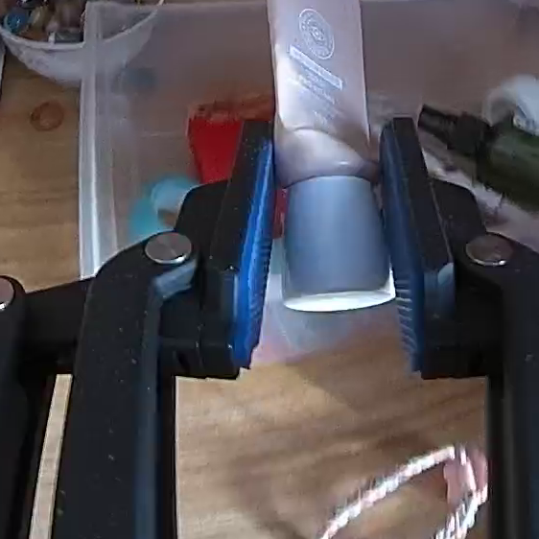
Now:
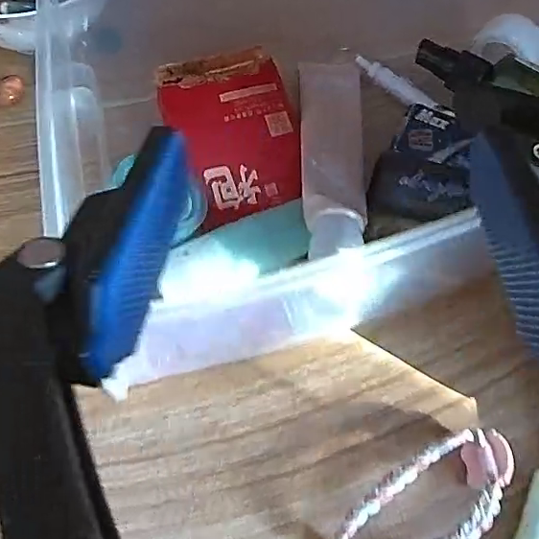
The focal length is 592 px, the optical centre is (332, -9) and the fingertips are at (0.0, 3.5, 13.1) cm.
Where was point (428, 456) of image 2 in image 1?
[410, 468]
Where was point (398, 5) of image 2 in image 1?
[420, 61]
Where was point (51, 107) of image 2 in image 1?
[93, 131]
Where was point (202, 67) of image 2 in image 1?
[231, 106]
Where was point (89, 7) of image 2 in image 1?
[131, 44]
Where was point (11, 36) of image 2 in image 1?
[55, 66]
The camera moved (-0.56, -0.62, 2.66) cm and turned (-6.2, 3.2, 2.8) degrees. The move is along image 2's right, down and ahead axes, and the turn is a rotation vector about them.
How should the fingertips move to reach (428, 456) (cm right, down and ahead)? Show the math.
Same point in image 1: (410, 468)
Lens distortion: large, but it mostly cancels out here
Without the rotation = (410, 468) rotated by (6.2, -3.2, -2.8) degrees = (392, 365)
Disparity in y = 365 - 456 = -91 px
Pixels from centre = 365 - (-9) = 374 px
Depth = (focal length × move down - pixels from centre × move ahead) / disparity = (592 × (-0.62) - 374 × 2.66) / (-91) = (-367.04 - 994.84) / (-91) = -1361.88 / (-91) = 15.0 cm
Right of the camera ≈ 3.2 cm
Down from the camera ≈ 15.5 cm
From the fingertips = (right, down, depth) - fingertips = (3.2, 15.5, 15.0) - (0.0, 3.5, 13.1) = (3.2, 12.0, 1.9) cm
Between the fingers? no
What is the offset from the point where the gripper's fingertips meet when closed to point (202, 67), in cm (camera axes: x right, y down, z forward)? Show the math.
Same point in image 1: (231, 106)
Lens distortion: small
Without the rotation = (231, 106) rotated by (6.2, -3.2, -2.8) degrees = (203, 47)
Disparity in y = 47 - 67 = -20 px
Pixels from centre = 47 - (-9) = 56 px
Depth = (focal length × move down - pixels from centre × move ahead) / disparity = (592 × (-0.62) - 56 × 2.66) / (-20) = (-367.04 - 148.96) / (-20) = -516 / (-20) = 25.8 cm
Right of the camera ≈ -5.8 cm
Down from the camera ≈ 3.4 cm
From the fingertips = (right, down, depth) - fingertips = (-5.8, 3.4, 25.8) - (0.0, 3.5, 13.1) = (-5.8, -0.1, 12.7) cm
Between the fingers? no
